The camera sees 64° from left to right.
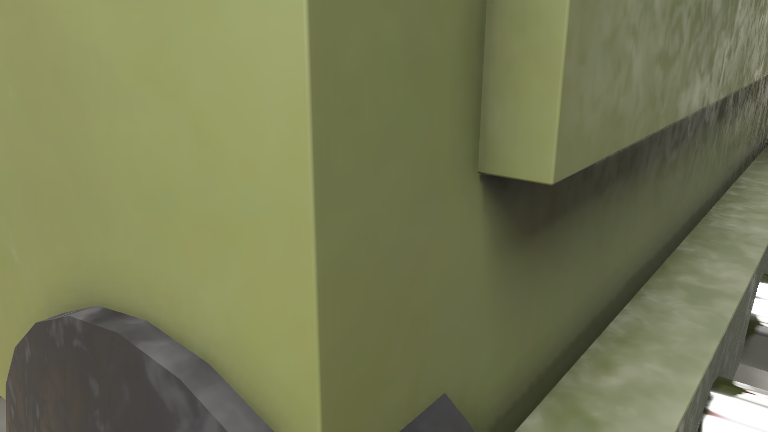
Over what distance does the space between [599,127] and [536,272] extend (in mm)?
144

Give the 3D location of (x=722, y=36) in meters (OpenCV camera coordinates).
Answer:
(0.374, -0.198, 0.679)

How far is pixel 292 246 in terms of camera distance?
0.944ft

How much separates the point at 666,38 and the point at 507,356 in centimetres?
28.7

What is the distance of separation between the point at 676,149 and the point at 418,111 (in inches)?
24.87

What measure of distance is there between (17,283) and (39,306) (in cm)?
3.7

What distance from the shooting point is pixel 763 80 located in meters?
1.410

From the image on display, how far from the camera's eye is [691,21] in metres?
0.553

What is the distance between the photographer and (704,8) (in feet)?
1.916

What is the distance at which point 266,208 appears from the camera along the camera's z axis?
292 millimetres

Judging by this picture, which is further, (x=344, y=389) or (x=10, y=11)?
(x=10, y=11)

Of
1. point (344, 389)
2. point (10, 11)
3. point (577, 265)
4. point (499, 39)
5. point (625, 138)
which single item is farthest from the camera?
point (577, 265)

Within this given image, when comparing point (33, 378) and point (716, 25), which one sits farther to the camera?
point (716, 25)

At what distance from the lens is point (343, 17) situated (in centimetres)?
26.5

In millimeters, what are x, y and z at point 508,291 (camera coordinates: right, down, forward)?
(94, 57, 466)

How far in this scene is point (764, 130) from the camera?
5.309ft

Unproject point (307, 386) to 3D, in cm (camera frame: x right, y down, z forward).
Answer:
(-3.8, 8.5, 30.7)

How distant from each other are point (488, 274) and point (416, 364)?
0.093m

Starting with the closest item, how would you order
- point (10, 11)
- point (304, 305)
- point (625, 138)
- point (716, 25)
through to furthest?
point (304, 305), point (10, 11), point (625, 138), point (716, 25)

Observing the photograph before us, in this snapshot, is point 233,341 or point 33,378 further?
point 33,378

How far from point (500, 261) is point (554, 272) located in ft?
0.383

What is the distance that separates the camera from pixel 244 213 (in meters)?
0.304

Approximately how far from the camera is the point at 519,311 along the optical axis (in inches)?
19.35
